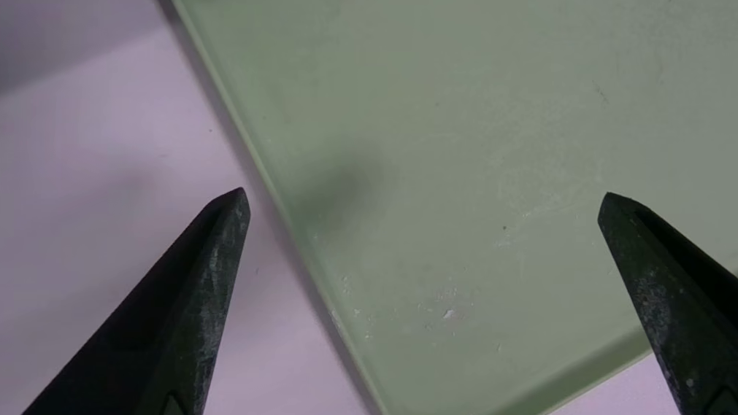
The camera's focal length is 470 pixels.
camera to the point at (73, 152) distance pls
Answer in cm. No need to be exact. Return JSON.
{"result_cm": 19}

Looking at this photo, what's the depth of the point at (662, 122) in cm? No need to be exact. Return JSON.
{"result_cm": 23}

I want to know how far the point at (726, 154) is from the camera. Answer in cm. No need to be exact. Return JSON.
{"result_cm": 23}

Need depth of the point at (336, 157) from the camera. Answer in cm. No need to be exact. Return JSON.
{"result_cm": 21}

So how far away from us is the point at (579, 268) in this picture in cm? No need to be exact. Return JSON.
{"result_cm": 22}

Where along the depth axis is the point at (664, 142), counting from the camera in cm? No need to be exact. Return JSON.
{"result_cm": 23}

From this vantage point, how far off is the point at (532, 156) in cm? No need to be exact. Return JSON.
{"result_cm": 22}

